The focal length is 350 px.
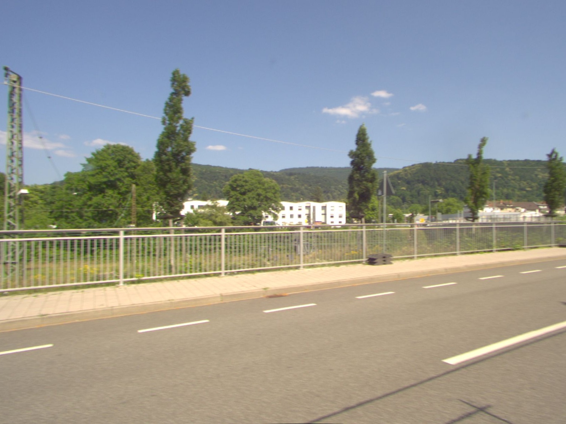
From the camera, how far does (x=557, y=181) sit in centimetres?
1959

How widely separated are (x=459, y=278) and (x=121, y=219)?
83.0 metres

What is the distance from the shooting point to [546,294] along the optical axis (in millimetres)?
6772

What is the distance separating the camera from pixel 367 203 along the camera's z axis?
13552 millimetres

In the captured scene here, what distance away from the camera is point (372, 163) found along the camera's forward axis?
13.6 meters

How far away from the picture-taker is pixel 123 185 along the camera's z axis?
8235 cm

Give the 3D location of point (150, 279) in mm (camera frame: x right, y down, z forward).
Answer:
(-3406, 1679, 9156)

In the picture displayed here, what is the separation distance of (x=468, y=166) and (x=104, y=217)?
3124 inches

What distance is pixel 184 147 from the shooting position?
34.4ft

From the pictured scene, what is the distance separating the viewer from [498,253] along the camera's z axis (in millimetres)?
14440

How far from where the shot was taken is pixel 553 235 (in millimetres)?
16931

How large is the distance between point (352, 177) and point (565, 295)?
8.39m

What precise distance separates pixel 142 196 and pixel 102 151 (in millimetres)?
13553

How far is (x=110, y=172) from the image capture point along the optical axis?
79.8 meters

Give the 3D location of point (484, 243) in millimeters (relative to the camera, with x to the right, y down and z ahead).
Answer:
(8801, 1304, 14623)

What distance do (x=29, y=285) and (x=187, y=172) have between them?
471 centimetres

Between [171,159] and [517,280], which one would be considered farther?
[171,159]

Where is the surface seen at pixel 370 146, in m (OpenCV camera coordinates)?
(3.50, -2.54, 13.75)

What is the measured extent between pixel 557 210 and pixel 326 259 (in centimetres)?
1606

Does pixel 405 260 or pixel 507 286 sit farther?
pixel 405 260

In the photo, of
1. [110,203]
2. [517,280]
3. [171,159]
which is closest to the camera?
[517,280]

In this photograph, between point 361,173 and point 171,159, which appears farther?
point 361,173

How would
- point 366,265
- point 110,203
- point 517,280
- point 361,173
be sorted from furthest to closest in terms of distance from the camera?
point 110,203
point 361,173
point 366,265
point 517,280
